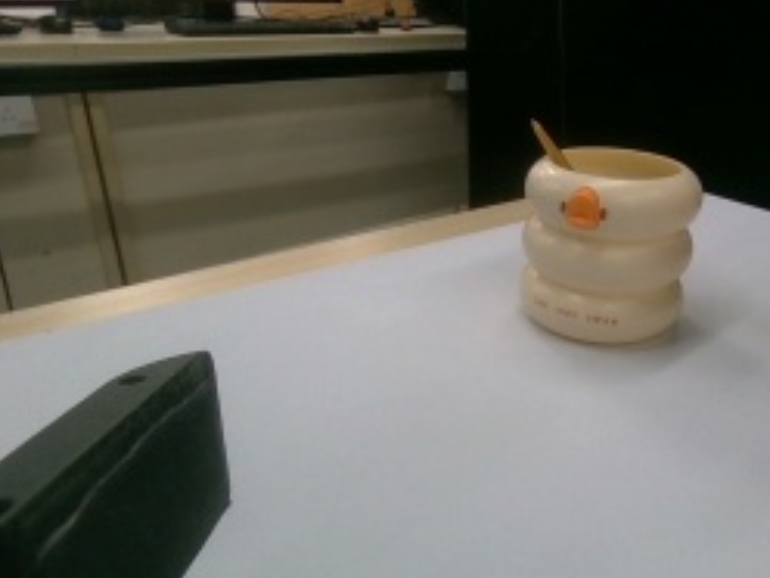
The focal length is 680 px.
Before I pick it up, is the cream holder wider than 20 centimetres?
no
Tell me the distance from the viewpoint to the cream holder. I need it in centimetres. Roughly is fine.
approximately 36 centimetres
